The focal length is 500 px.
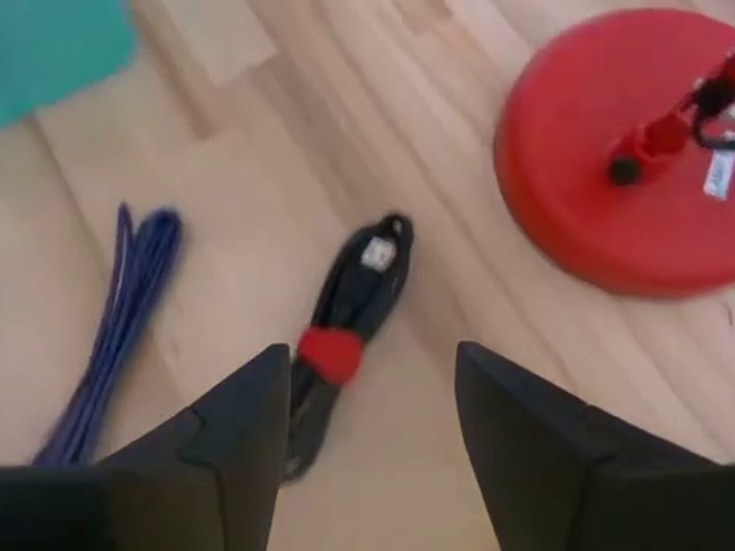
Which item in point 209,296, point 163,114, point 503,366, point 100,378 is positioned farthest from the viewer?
point 163,114

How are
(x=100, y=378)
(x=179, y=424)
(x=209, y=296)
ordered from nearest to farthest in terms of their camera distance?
(x=179, y=424) → (x=100, y=378) → (x=209, y=296)

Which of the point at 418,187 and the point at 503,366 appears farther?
the point at 418,187

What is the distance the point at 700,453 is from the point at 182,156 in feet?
0.938

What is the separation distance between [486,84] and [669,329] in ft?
0.506

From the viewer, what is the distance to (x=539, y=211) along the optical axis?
24.0cm

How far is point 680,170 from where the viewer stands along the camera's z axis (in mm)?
235

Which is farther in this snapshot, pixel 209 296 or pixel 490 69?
pixel 490 69

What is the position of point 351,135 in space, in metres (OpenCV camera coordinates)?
(-0.009, -0.074, 0.264)

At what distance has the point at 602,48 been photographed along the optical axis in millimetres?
252

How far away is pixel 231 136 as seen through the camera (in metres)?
0.261

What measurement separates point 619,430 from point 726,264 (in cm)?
20.0

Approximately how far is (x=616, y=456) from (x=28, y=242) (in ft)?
0.898

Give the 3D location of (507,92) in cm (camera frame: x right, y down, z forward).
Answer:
(7.5, -9.9, 27.5)

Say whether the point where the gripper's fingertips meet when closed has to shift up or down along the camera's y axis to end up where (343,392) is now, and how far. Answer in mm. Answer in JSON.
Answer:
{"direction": "down", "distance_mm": 35}

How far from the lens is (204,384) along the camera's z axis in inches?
8.98

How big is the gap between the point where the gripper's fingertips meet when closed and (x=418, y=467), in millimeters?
134

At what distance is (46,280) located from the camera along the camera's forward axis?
236 mm

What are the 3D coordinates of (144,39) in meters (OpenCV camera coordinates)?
(-0.127, -0.135, 0.273)

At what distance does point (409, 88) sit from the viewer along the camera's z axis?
0.273 m

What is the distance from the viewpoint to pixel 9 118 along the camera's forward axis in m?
0.253

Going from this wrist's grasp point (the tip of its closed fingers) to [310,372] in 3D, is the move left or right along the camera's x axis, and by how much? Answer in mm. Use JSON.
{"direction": "left", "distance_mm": 26}

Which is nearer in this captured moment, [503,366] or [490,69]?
[503,366]

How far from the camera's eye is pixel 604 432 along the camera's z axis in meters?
0.070

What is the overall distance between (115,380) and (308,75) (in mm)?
186

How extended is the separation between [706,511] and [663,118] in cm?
19.8

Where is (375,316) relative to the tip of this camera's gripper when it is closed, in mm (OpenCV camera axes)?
(1, -2, 106)
